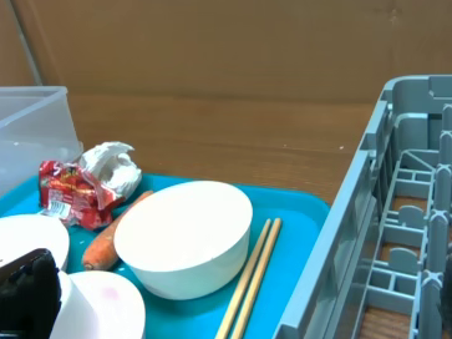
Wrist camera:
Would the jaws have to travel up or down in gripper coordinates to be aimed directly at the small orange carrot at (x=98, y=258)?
down

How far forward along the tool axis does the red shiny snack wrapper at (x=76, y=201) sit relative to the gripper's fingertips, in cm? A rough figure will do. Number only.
31

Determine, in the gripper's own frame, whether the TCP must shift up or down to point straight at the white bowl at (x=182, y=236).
down

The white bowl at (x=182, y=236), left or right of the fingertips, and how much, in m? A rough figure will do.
left by 0.06

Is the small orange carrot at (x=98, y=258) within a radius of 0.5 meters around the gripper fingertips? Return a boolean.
true

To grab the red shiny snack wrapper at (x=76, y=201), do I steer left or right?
left

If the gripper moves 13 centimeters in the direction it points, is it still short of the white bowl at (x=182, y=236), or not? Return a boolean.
true

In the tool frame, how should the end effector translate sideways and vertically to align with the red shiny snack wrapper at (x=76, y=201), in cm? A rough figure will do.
left by 20 / down by 20

